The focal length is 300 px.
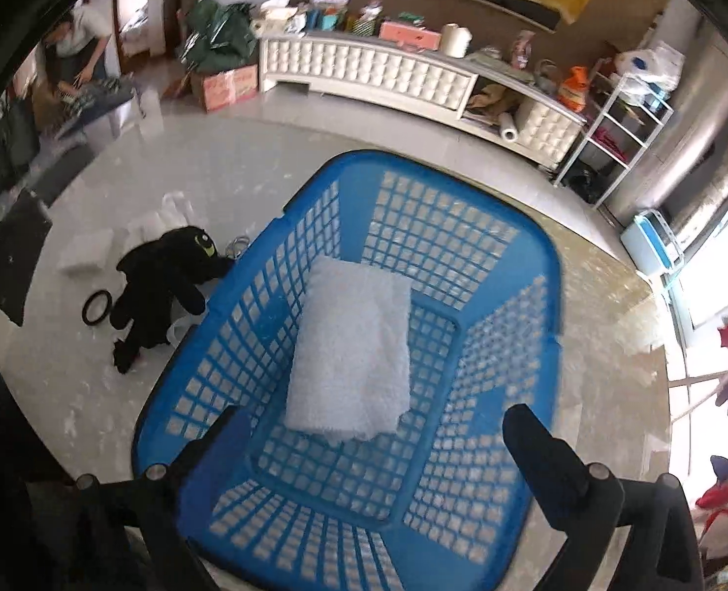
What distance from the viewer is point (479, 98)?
1.27 metres

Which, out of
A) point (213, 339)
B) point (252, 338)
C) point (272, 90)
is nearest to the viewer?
point (213, 339)

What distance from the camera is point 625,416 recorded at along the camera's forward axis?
0.26 m

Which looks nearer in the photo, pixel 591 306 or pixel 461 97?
pixel 591 306

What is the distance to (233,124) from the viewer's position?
45.4 cm

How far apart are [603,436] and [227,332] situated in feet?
1.30

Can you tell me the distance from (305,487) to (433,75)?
1.58 metres

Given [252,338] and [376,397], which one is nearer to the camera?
[252,338]

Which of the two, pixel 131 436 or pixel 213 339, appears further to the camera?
pixel 131 436

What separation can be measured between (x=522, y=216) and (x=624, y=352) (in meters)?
0.31

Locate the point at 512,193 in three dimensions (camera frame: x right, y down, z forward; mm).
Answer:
(653, -467, 1171)

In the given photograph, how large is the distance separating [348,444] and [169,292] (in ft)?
0.68

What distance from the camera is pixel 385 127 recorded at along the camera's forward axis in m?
1.26

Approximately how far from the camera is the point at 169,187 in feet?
1.18

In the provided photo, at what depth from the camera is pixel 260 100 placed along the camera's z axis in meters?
1.31

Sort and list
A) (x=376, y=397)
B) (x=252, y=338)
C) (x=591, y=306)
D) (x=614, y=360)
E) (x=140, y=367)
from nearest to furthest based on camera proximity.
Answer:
(x=252, y=338) → (x=376, y=397) → (x=140, y=367) → (x=614, y=360) → (x=591, y=306)

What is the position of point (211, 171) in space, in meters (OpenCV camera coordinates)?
(-0.227, -0.188, 0.380)

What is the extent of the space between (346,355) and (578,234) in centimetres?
46.4

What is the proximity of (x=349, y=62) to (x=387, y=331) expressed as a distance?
5.042ft

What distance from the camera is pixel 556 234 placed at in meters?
0.40

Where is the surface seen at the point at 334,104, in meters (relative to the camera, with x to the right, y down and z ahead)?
(-0.159, -0.996, 1.333)

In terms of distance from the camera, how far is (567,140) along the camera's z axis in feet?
3.74

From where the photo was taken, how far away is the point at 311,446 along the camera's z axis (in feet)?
0.70
